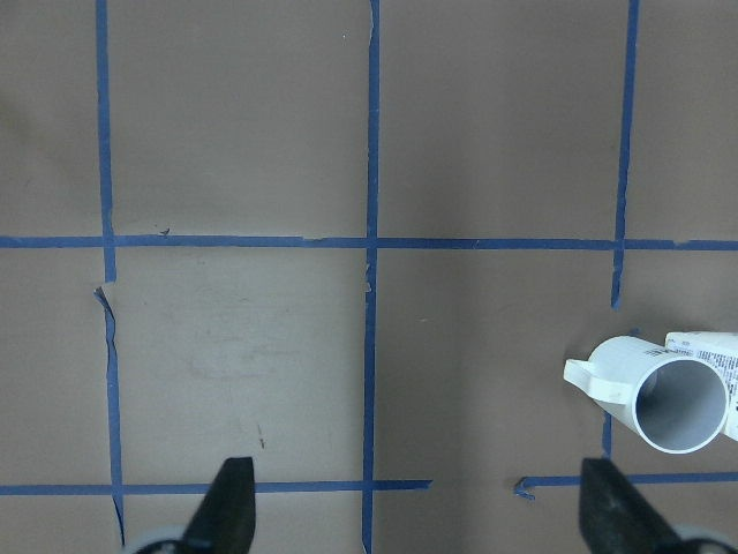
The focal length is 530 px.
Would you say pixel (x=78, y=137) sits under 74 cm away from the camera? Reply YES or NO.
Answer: YES
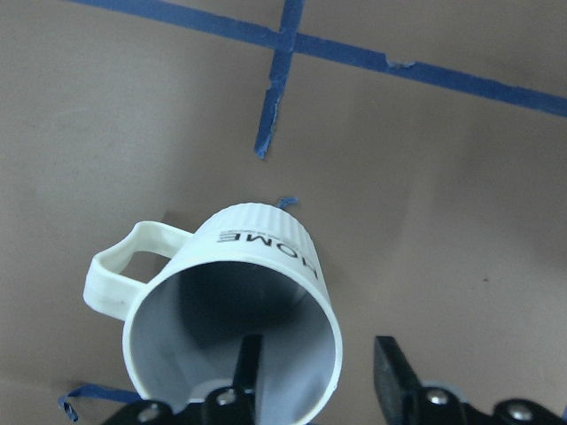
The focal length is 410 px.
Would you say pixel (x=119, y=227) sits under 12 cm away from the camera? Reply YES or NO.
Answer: NO
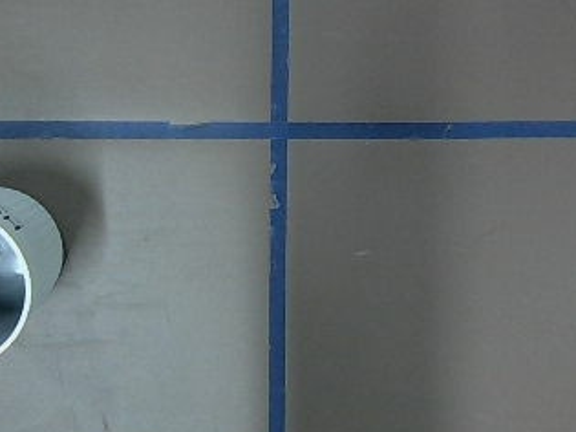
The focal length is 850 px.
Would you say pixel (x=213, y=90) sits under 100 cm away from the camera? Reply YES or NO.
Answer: YES
